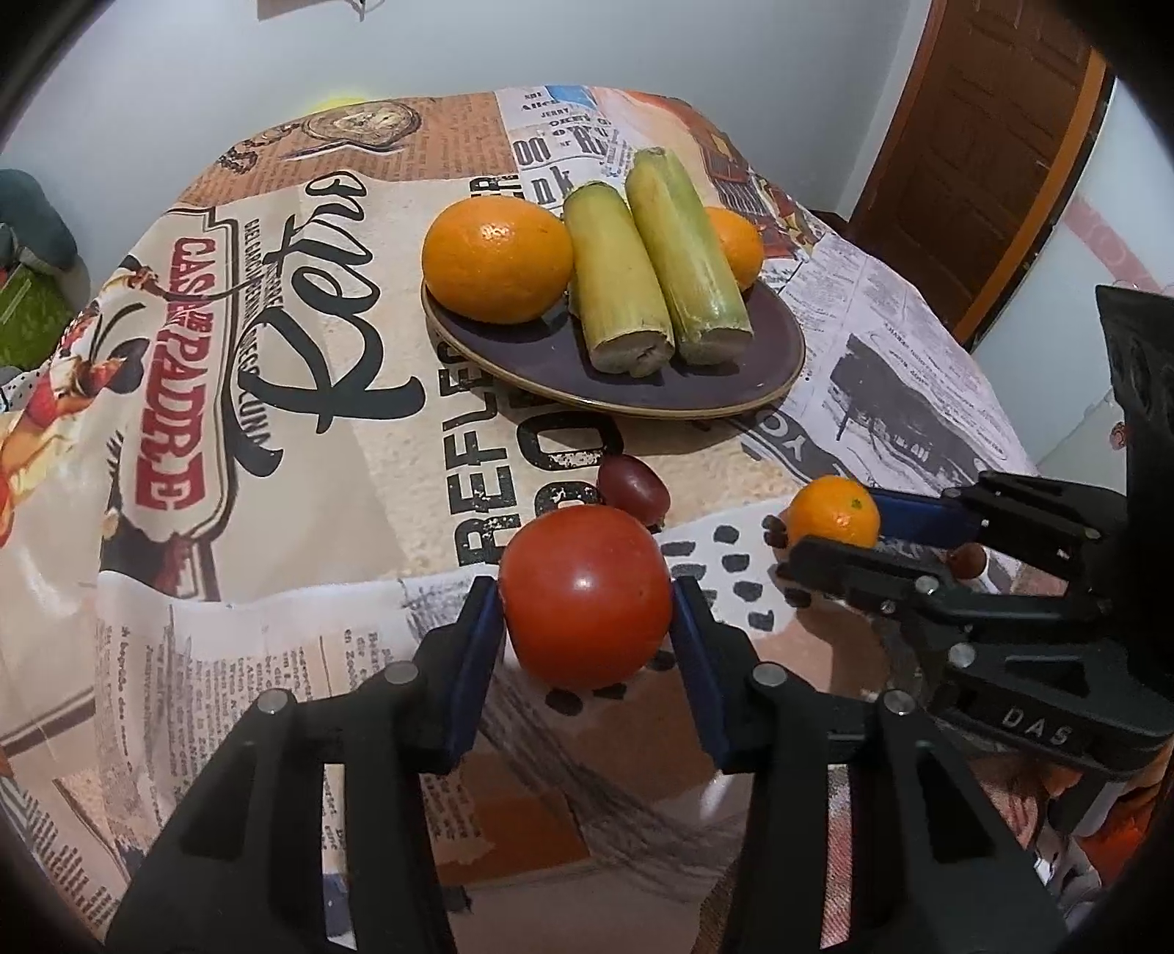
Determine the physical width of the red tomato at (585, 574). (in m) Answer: 0.041 meters
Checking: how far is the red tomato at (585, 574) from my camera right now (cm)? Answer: 10.1 centimeters
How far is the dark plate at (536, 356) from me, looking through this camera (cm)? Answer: 18.4 centimeters
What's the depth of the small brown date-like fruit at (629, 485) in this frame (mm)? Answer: 152 millimeters
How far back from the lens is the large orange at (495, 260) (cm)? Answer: 16.0 centimeters
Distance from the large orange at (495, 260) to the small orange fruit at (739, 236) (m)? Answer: 0.138 meters
